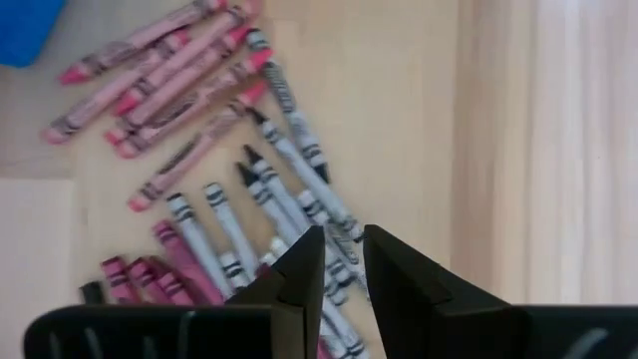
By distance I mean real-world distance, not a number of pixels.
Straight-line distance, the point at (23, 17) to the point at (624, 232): 35 centimeters.
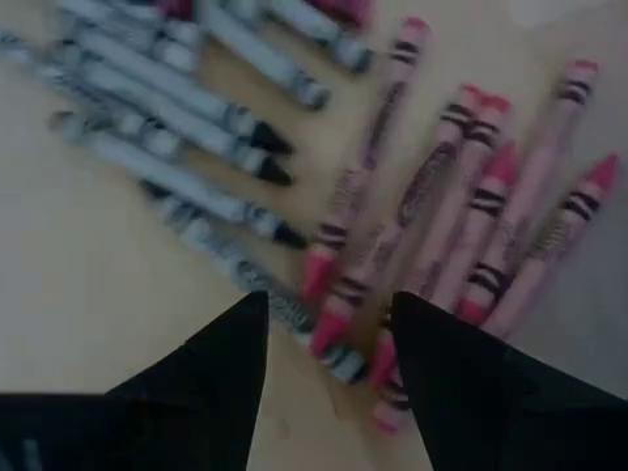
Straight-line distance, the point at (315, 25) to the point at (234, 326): 10 centimeters.
